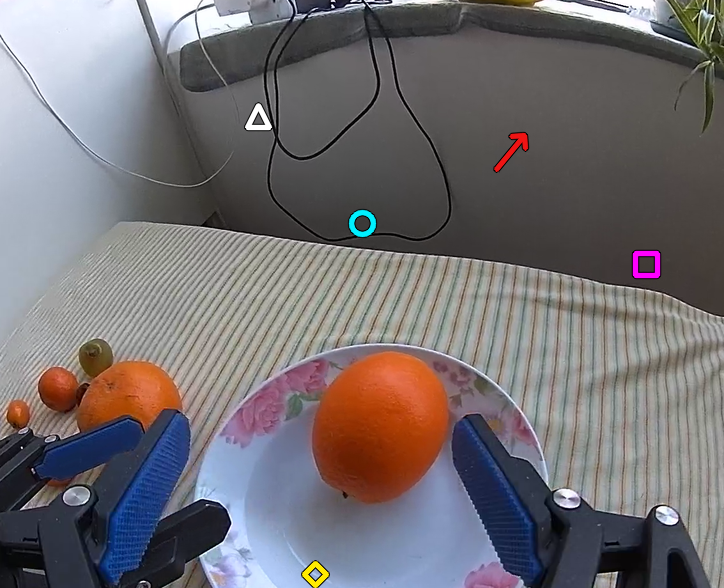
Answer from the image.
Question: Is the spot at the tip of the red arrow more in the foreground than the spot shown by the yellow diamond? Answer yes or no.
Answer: No.

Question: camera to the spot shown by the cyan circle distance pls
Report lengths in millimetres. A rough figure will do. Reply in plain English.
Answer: Its depth is about 592 millimeters.

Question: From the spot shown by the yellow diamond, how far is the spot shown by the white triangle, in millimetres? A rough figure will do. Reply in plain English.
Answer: My estimate is 546 millimeters.

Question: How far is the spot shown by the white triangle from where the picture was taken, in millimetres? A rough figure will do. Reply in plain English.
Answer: 513 millimeters.

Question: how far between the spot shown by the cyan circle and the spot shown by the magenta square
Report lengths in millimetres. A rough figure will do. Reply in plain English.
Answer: I'd say 434 millimeters.

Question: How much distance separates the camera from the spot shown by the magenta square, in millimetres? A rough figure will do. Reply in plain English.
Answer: The spot shown by the magenta square sits about 449 millimeters away.

